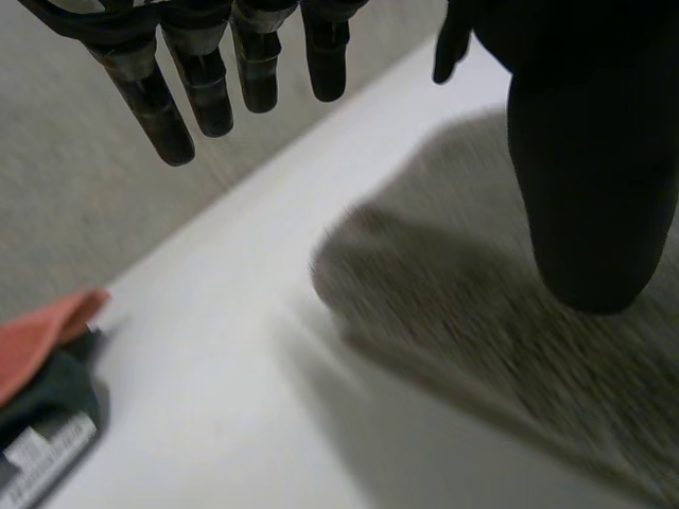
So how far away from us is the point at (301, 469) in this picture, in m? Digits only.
0.207

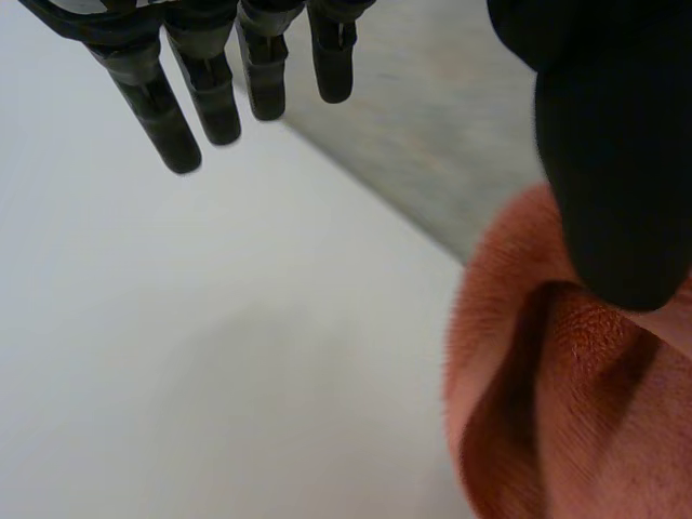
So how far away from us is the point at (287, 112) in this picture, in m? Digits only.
0.549

